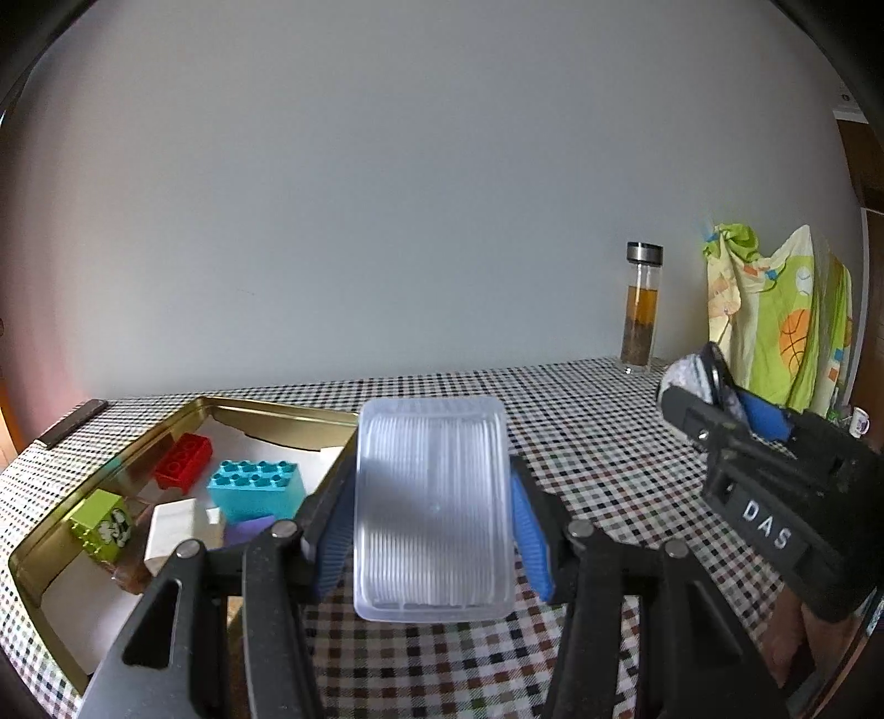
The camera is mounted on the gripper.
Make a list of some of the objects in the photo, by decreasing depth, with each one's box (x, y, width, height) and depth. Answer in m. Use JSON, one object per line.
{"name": "red toy block", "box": [154, 433, 59, 61], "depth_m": 0.215}
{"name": "turquoise toy block", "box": [208, 461, 98, 62], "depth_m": 0.182}
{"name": "white toy block", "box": [144, 498, 80, 78], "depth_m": 0.134}

